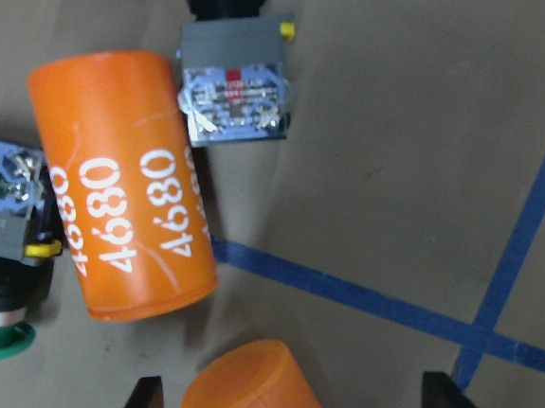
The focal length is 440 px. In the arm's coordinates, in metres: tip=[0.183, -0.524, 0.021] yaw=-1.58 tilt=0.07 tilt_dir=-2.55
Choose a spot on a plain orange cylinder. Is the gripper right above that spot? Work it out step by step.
Plain orange cylinder: pixel (262, 398)
Going straight down, the gripper lands at: (288, 385)
Offset right in the picture ≈ -0.010 m
Offset up in the picture ≈ 0.005 m, ignoring height (the point only appears below the landing spot because of the viewpoint)
Picture right, in the arm's axes = (cos(yaw), sin(yaw)) = (cos(-1.58), sin(-1.58)) = (-0.009, -1.000)
Picture up, in the arm's axes = (-sin(yaw), cos(yaw)) = (1.000, -0.009)
Move = offset right × picture right + offset up × picture up = -0.010 × (-0.009, -1.000) + 0.005 × (1.000, -0.009) = (0.005, 0.010) m
Goal = tip + move = (0.183, -0.524) + (0.005, 0.010) = (0.188, -0.514) m
Length of the move = √(0.005² + 0.010²) = 0.011 m
Lined up (within 0.02 m)? 0.011 < 0.02, so yes
